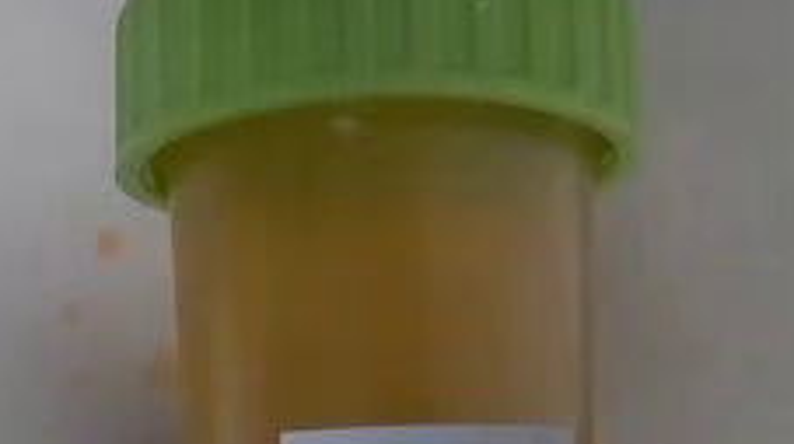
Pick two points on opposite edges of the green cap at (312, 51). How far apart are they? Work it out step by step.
True size ~ 3.2 cm
Opposite edges: (117, 64), (630, 32)
Apparent size = sqrt((630 - 117)**2 + (64 - 32)**2) = 514 px
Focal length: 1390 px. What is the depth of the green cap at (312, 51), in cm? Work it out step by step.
Distance from the camera = focal length * true size / apparent size = 1390 * 3.2 / 514 = 8.7 cm
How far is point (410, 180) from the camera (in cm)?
8.2
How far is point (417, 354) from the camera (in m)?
0.082
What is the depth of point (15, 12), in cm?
11.2
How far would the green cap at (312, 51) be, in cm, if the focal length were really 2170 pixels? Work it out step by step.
Distance from the camera = focal length * true size / apparent size = 2170 * 3.2 / 514 = 13.5 cm
